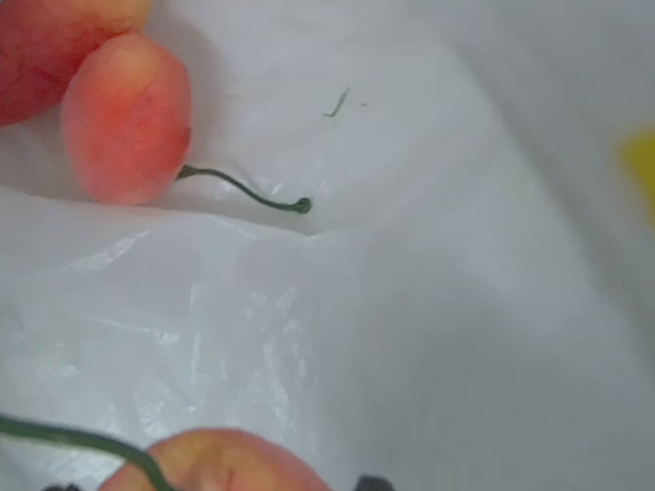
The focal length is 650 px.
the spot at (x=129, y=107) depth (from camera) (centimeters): 17.6
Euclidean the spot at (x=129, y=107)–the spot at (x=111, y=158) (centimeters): 1.5
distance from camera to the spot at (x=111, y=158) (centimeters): 17.6
